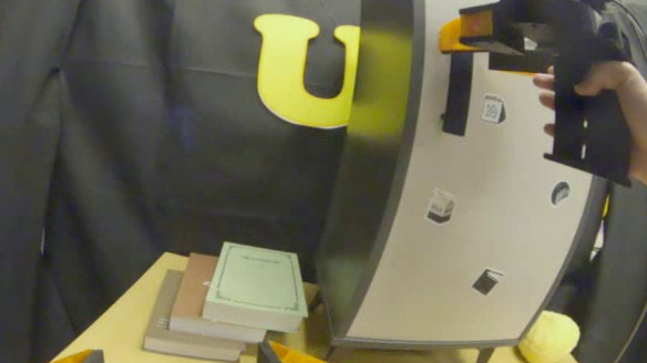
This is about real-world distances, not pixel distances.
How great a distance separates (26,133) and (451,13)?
0.984 meters

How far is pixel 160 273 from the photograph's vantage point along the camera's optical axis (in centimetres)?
82.2

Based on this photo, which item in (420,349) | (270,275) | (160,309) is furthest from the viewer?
(270,275)

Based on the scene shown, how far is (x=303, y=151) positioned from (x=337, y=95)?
0.653 feet

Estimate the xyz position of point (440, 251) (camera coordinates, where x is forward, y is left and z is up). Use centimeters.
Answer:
(51.7, -18.7, -11.6)

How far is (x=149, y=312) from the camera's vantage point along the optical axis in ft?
2.116

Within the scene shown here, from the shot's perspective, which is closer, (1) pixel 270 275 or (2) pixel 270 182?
(1) pixel 270 275

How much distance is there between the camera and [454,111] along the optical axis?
0.443 meters

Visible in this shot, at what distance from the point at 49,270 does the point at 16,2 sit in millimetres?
972

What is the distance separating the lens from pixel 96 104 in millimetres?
829

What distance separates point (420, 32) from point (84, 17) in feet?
3.115

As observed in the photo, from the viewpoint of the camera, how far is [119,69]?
2.701ft

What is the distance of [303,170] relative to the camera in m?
0.977

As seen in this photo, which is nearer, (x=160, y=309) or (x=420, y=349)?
(x=420, y=349)

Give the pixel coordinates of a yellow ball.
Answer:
(547,338)

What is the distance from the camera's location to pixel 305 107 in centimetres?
94.7

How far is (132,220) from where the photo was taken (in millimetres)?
922

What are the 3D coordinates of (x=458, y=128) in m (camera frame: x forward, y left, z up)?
(0.440, -0.183, 0.073)
